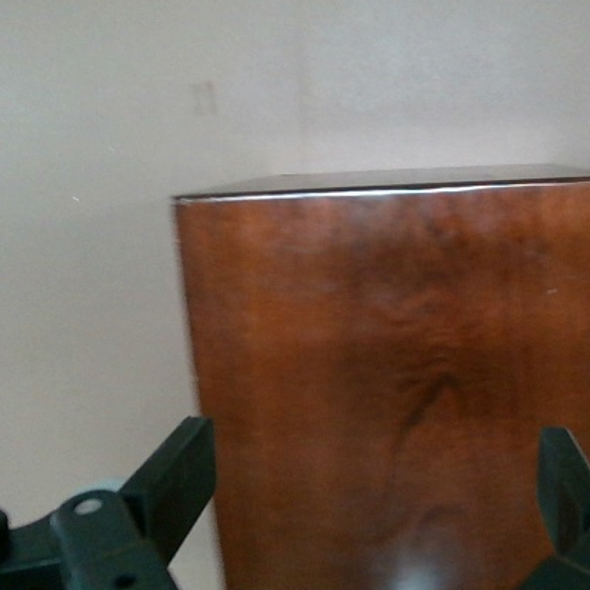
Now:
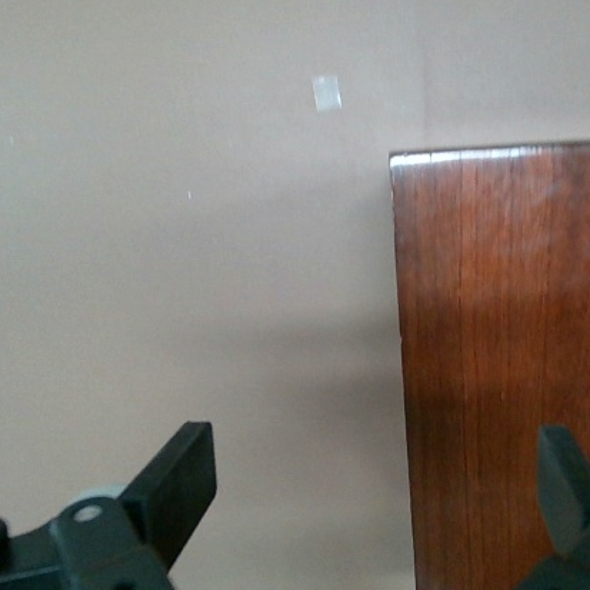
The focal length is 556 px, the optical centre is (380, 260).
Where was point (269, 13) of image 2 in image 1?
[142, 16]
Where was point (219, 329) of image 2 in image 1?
[109, 329]
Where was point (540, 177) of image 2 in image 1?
[323, 224]
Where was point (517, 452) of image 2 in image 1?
[310, 487]
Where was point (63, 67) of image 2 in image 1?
out of view
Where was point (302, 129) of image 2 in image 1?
[179, 135]
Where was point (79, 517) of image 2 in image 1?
on the gripper
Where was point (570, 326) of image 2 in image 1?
[357, 372]
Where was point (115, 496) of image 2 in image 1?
on the gripper
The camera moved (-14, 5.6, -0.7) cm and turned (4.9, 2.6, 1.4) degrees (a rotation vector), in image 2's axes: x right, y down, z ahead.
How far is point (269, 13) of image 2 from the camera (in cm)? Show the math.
In image 1: (142, 16)
Lens distortion: small
Without the rotation = (142, 16) rotated by (-4.9, -2.6, -1.4) degrees = (115, 72)
Shift in x = 115 - 269 = -154 px
Pixels from centre = 115 - 380 = -265 px
Depth = (focal length * move right - pixels from centre * move ahead) / shift = (556 * (-14) - (-265) * (-0.7)) / (-154) = (-7784 - 185.5) / (-154) = -7969.5 / (-154) = 51.8 cm
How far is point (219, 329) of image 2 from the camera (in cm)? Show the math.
In image 1: (109, 329)
Lens distortion: small
Without the rotation = (109, 329) rotated by (-4.9, -2.6, -1.4) degrees = (75, 387)
Shift in x = 75 - 219 = -144 px
Pixels from centre = 75 - 380 = -305 px
Depth = (focal length * move right - pixels from centre * move ahead) / shift = (556 * (-14) - (-305) * (-0.7)) / (-144) = (-7784 - 213.5) / (-144) = -7997.5 / (-144) = 55.5 cm
